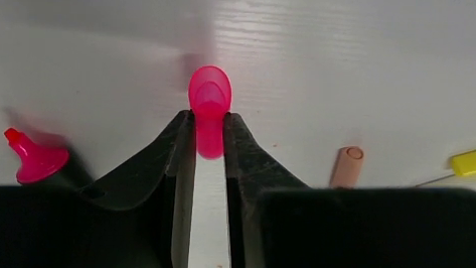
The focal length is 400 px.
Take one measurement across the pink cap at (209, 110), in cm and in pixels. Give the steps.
True size ≈ 3.9 cm
Opposite edges: (209, 65), (209, 158)
Size in the image = 158 - 65 = 93 px
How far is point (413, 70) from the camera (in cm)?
19.3
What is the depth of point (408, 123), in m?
0.214
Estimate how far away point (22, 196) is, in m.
0.034
